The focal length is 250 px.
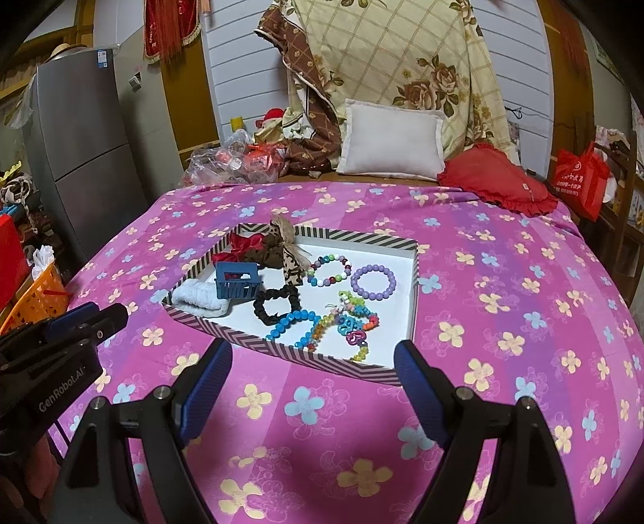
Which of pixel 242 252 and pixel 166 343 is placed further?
pixel 242 252

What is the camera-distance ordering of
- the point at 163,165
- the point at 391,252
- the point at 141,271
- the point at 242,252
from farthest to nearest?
the point at 163,165 > the point at 141,271 > the point at 242,252 > the point at 391,252

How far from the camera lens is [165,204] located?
70.5 cm

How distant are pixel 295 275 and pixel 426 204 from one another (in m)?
0.361

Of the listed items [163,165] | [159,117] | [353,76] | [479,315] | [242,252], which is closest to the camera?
[479,315]

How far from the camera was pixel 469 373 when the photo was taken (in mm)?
214

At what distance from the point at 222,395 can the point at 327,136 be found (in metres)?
0.929

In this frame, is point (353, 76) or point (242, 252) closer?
point (242, 252)

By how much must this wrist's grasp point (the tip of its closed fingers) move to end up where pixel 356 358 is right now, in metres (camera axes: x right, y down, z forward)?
(0.048, 0.052, 0.123)

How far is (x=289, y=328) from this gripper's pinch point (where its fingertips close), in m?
0.174

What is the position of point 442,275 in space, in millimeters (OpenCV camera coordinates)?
(203, -1, 340)

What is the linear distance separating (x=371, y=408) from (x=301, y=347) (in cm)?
10.4

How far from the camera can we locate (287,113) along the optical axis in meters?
0.900

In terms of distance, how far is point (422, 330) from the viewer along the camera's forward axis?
27.2cm

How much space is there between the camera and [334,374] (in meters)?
0.245

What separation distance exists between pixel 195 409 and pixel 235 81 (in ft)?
4.562

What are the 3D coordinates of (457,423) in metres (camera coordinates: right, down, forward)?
(0.048, 0.049, 0.060)

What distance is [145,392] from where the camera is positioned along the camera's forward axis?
0.235 metres

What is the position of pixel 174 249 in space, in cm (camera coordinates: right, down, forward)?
(-31.4, -6.2, 50.6)

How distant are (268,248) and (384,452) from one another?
33.8cm

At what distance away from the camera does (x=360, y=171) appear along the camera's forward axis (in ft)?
2.738

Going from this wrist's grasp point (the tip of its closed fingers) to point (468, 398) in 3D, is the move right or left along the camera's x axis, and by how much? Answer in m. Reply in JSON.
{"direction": "right", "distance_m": 0.056}

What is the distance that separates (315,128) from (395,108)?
35.5cm

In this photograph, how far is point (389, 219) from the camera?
1.585 ft

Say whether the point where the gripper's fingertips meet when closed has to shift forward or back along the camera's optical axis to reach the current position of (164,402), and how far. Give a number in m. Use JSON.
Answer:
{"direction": "back", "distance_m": 0.063}

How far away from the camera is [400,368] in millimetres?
106

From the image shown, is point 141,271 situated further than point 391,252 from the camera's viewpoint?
Yes
